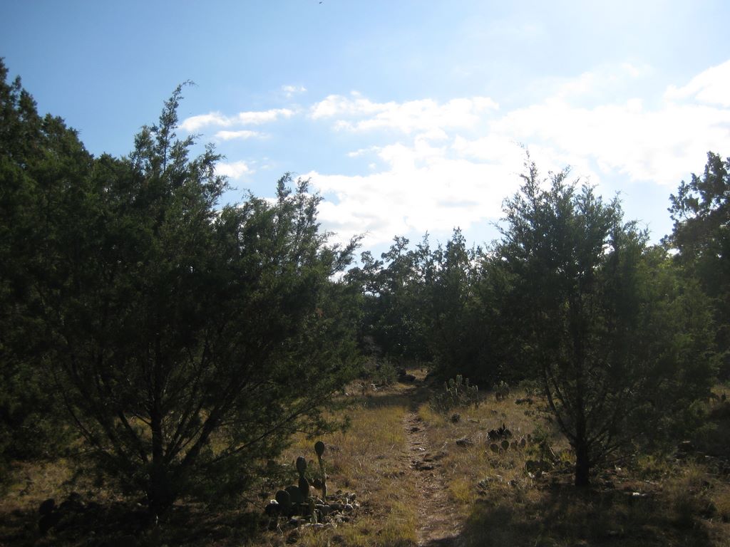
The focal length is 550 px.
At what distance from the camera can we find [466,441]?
44.1ft

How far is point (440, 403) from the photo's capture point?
2023 centimetres

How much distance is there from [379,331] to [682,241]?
2315cm

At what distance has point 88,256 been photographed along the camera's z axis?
751 centimetres

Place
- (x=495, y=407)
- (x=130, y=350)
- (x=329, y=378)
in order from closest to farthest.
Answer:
(x=130, y=350) → (x=329, y=378) → (x=495, y=407)

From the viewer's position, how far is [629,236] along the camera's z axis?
912 cm

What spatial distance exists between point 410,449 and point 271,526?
602cm

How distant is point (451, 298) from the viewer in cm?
2988

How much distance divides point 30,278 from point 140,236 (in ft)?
4.99

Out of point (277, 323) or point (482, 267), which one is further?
point (482, 267)

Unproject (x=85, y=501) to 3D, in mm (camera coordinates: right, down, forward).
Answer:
(-4683, 3824, 9227)

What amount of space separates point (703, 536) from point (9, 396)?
9.45 m

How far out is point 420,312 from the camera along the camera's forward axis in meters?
33.8

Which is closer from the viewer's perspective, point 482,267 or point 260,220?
point 260,220

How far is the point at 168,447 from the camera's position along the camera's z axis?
7934mm

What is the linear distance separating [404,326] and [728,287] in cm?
2908

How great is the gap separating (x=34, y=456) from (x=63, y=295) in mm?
5243

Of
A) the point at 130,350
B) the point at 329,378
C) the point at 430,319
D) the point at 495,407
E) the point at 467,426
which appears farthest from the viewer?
the point at 430,319

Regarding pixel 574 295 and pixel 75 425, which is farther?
pixel 574 295

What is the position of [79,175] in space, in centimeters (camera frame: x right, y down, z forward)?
(-405, -139, 783)

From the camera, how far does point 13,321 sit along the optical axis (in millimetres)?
7473

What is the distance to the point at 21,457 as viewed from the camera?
1059 centimetres

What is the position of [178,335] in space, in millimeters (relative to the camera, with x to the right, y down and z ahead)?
(-2585, 855, 7645)
